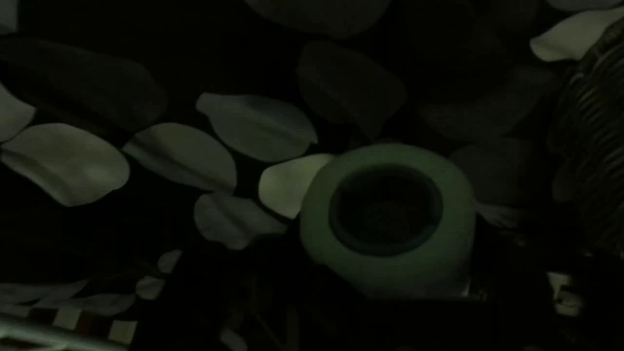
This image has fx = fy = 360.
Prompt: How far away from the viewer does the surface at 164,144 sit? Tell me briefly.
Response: The distance between the lens and the surface at 164,144 is 0.28 metres.

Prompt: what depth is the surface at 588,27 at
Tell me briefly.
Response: From the viewpoint of this photo, the surface at 588,27 is 0.19 metres away.

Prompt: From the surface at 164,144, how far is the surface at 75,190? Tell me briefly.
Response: Taking depth into account, the surface at 164,144 and the surface at 75,190 are 0.11 metres apart.

